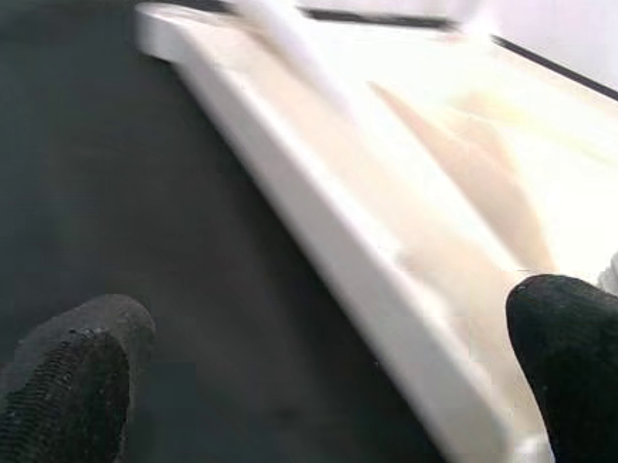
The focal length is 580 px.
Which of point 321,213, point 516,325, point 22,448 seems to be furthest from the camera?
point 321,213

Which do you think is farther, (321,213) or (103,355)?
(321,213)

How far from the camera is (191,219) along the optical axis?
271 mm

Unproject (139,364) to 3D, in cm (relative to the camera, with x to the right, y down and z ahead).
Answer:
(-2.7, 2.1, 9.2)

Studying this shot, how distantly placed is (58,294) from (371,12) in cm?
61.1

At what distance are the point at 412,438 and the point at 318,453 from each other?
34 millimetres

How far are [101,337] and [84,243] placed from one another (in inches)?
6.89

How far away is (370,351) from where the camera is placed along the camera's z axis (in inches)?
8.74

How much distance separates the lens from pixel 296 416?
0.19m

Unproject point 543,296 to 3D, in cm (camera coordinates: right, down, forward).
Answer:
(3.7, 1.0, 9.2)

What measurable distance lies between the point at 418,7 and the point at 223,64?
48.0 centimetres

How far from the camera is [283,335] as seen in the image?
221 millimetres

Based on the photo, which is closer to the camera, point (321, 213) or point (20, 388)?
point (20, 388)

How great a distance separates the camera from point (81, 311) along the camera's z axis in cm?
8.8

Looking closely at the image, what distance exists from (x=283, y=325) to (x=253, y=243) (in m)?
0.05

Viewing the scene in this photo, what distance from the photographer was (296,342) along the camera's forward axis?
220 millimetres

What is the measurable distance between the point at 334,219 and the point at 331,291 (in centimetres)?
3.3

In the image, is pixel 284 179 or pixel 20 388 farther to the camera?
pixel 284 179

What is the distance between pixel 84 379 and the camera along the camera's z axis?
74mm

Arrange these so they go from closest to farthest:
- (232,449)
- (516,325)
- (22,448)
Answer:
(22,448)
(516,325)
(232,449)

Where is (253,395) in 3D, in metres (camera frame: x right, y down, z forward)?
(-0.019, 0.056, 0.196)

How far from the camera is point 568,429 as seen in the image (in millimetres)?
81

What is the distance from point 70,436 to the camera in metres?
0.07
